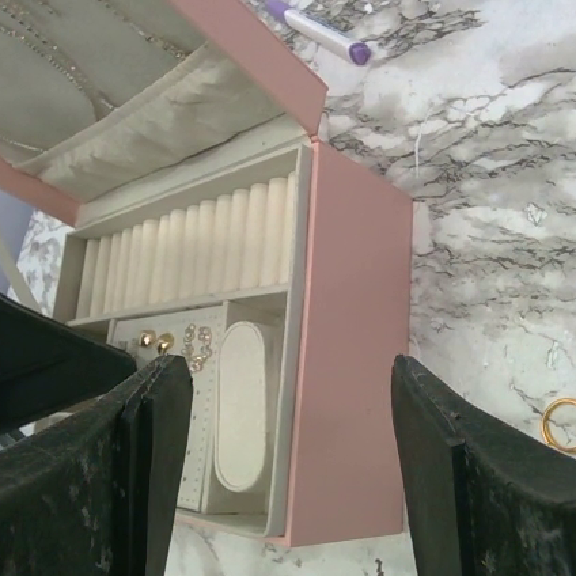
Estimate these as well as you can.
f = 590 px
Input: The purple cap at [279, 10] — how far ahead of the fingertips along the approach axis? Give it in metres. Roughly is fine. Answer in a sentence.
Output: The axial distance from the jaws to the purple cap at [279, 10] is 0.36m.
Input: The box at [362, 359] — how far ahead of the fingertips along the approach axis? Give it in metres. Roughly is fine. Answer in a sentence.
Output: The axial distance from the jaws to the box at [362, 359] is 0.07m.
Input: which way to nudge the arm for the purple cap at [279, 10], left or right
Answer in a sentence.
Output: The side of the gripper that the purple cap at [279, 10] is on is the left.
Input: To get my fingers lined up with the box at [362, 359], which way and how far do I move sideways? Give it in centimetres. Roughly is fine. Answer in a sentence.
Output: I need to move sideways to line up with the box at [362, 359], and the move is 3cm to the right.
